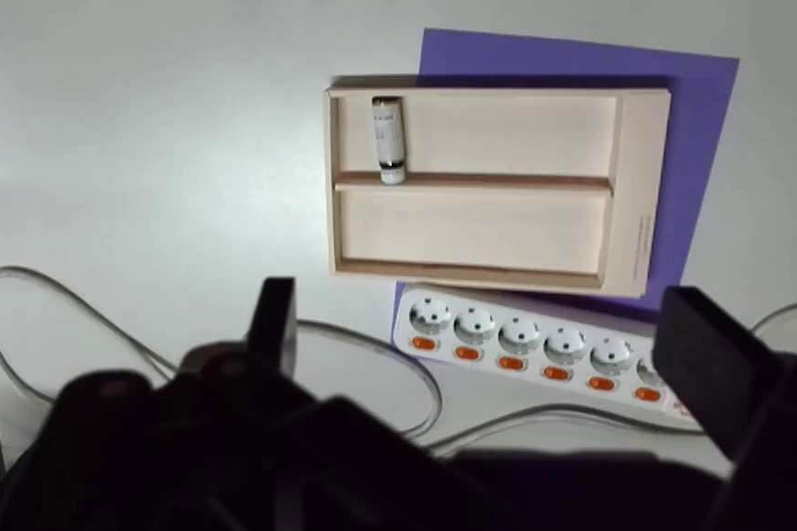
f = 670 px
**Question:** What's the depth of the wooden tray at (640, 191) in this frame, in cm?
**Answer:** About 58.6 cm

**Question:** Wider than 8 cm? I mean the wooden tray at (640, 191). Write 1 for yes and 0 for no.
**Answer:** 1

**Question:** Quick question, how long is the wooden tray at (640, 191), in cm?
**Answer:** About 29.4 cm

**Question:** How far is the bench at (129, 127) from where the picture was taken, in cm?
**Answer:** About 66.2 cm

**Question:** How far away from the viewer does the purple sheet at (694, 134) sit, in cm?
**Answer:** About 57.6 cm

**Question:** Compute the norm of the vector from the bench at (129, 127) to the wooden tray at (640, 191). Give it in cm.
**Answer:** About 48.0 cm

